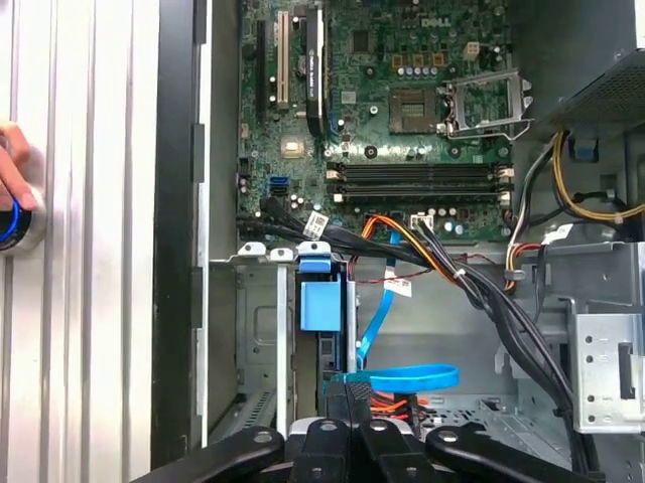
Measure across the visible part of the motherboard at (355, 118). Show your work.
Real span: about 23.3 cm
Edge pixels: (240, 115), (507, 122)
Apparent span = sqrt((507 - 240)^2 + (122 - 115)^2) = 267 px
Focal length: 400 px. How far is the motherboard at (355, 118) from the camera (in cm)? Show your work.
Distance = focal length * real span / apparent span = 400 * 23.3 / 267 = 34.9 cm
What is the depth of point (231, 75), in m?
0.343
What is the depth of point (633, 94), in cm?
26.9
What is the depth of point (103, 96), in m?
0.395
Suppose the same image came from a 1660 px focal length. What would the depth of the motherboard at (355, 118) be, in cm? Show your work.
Distance = focal length * real span / apparent span = 1660 * 23.3 / 267 = 144.9 cm
